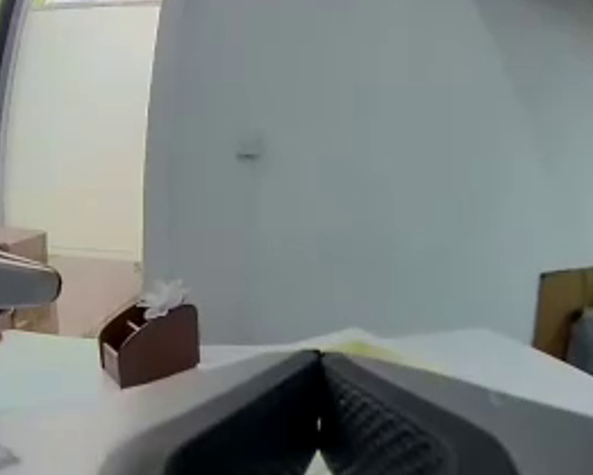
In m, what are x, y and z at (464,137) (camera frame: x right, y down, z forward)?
(0.700, -0.405, 1.283)

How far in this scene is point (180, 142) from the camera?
1.177 m

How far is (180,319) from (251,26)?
42.57 inches

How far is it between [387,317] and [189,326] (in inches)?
36.56

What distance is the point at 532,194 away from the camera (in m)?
1.355

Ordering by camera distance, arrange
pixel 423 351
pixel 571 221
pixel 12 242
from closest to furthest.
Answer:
pixel 423 351
pixel 12 242
pixel 571 221

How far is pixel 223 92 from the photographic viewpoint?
1168 millimetres

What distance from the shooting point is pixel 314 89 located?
1197 millimetres

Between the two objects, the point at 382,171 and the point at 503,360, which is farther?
the point at 382,171

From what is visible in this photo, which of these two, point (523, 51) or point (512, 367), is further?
point (523, 51)

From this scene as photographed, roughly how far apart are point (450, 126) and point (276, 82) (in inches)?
28.79

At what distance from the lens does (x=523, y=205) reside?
1356 millimetres

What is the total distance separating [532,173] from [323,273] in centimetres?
105.9

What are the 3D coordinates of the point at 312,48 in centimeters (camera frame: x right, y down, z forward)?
(5.3, -71.2, 117.4)

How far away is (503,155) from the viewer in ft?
4.307

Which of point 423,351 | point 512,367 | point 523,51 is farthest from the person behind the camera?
point 523,51

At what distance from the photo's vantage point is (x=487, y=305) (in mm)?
1396

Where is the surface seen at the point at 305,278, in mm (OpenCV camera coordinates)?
(33, 154, 1289)

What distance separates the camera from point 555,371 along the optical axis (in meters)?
0.543

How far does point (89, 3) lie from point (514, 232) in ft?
7.705

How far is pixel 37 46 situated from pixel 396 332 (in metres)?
2.190

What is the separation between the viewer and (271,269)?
1.271 m

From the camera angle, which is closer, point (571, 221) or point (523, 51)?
point (523, 51)
